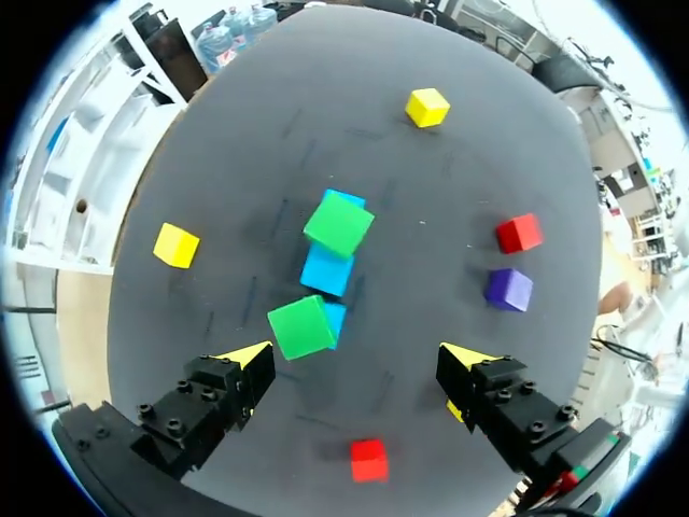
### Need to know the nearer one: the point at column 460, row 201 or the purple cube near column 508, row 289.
purple cube near column 508, row 289

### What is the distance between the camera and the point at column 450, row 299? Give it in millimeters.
183

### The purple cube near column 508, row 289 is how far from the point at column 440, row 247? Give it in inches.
2.8

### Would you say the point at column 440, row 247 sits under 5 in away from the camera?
no

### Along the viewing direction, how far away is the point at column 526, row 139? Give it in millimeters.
216

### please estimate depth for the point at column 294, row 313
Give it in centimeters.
11.8

